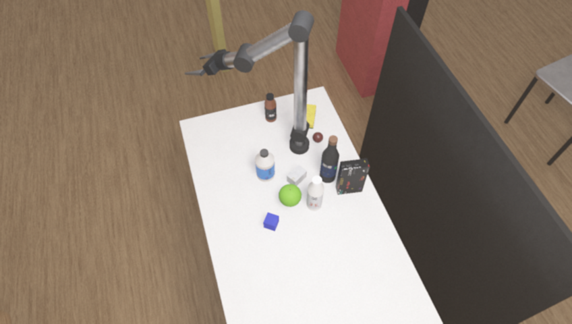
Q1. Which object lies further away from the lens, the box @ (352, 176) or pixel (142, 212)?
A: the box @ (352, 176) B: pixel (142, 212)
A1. B

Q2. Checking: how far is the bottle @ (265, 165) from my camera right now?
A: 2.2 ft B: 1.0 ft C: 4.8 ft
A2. C

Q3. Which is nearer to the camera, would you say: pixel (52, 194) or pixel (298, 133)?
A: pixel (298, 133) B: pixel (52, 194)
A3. A

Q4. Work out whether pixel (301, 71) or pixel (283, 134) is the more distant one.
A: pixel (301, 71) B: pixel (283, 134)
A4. B

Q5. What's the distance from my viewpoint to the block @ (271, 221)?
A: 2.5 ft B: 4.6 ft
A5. B

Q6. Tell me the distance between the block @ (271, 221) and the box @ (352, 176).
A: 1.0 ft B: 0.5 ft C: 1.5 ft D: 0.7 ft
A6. A

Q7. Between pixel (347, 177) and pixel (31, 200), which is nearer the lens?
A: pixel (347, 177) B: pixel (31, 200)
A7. A

